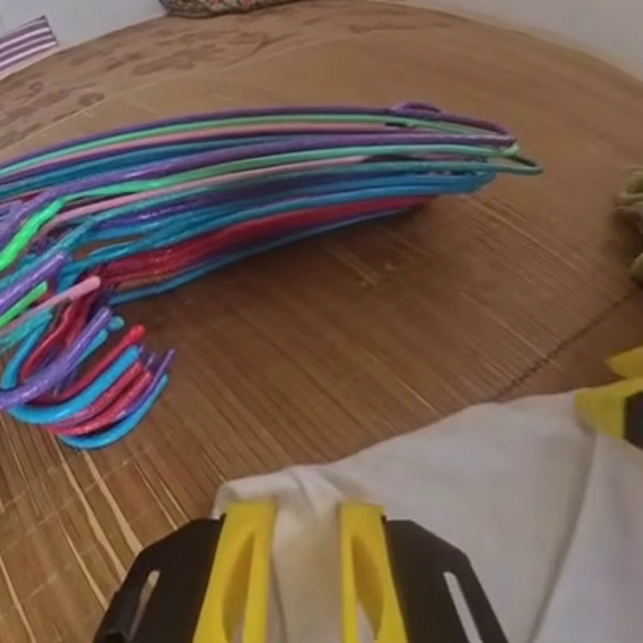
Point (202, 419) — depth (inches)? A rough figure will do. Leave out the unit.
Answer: 12
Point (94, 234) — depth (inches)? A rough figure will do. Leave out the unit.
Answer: 12
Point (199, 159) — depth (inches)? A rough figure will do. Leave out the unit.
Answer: 11
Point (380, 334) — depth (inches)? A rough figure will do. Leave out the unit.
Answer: 14
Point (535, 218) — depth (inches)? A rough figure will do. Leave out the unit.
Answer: 19
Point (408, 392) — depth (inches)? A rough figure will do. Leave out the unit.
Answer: 12
